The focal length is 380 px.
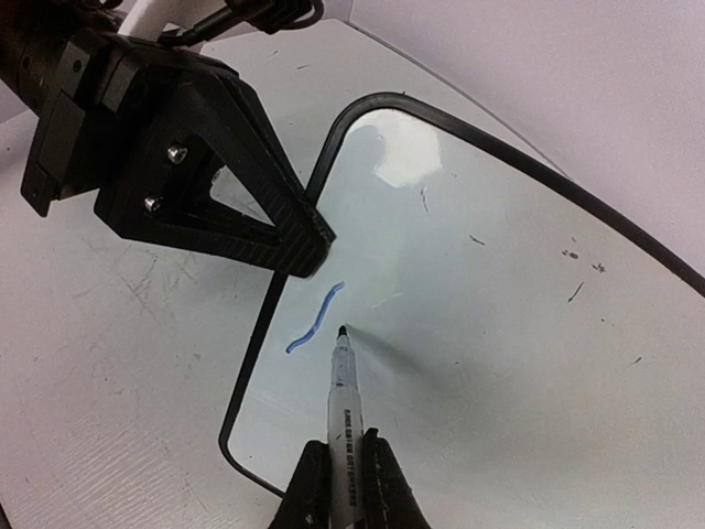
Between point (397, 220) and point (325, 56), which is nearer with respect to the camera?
point (397, 220)

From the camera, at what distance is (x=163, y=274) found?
281mm

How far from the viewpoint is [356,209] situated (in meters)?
0.123

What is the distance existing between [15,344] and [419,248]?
30.8 cm

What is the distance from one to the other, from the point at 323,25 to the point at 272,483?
0.710 metres

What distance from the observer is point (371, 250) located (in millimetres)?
126

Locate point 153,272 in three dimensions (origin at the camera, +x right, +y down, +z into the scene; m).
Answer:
(-0.153, 0.004, 0.280)

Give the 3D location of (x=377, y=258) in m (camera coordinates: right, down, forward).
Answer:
(0.011, -0.003, 0.127)

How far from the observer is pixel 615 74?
0.368m

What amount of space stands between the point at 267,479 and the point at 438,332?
0.446 feet

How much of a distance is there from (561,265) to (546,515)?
134 millimetres

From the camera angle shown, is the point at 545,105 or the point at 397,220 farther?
the point at 545,105

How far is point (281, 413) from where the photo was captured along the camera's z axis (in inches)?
6.47

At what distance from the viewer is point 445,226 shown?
116mm

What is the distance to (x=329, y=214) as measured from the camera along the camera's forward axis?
0.412 ft

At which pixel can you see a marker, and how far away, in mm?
(344, 402), 99 mm

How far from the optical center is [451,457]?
5.81 inches

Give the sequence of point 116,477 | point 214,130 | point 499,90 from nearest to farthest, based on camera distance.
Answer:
1. point 214,130
2. point 116,477
3. point 499,90
